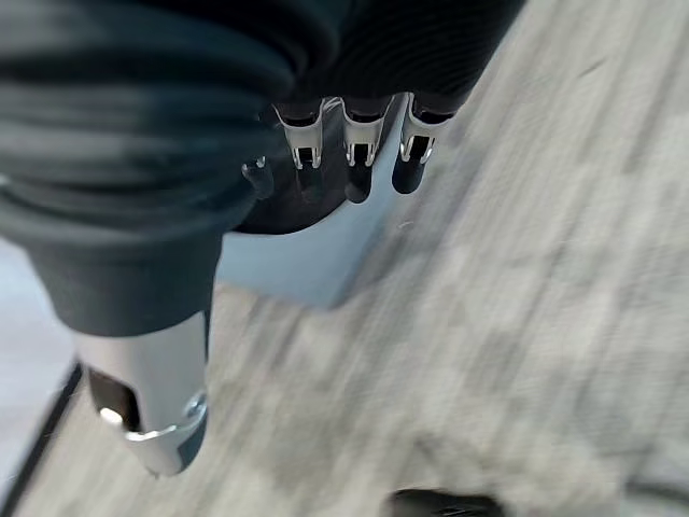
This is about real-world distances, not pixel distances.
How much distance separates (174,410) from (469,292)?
637 millimetres

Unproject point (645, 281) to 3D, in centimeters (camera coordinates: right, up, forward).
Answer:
(51.3, -1.4, 54.6)

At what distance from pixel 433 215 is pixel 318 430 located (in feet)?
1.621

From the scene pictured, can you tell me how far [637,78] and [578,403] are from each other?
58.9cm

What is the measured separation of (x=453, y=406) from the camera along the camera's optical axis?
608 millimetres

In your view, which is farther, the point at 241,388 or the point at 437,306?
the point at 241,388

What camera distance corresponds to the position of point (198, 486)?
76.3 centimetres

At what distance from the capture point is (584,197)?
0.600 metres

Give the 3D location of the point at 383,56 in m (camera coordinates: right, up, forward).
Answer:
(0.014, 0.055, 0.087)

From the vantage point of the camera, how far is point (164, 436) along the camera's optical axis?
0.076m

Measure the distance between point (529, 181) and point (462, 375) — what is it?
0.380 meters

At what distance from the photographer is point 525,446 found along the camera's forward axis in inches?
21.95

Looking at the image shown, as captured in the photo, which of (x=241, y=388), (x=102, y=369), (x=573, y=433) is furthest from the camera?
(x=241, y=388)

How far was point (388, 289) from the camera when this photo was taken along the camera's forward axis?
2.281 ft

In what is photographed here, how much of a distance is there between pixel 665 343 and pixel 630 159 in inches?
12.25

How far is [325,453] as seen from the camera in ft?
2.220

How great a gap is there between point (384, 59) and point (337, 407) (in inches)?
26.78

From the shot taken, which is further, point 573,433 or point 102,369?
point 573,433

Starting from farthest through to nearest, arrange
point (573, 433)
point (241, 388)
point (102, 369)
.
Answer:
point (241, 388) → point (573, 433) → point (102, 369)

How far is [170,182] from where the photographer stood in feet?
0.175

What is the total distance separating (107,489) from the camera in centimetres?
84.3

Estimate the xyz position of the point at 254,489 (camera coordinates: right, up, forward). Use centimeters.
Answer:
(-15.2, -45.5, 71.6)

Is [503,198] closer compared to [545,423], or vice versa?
[545,423]
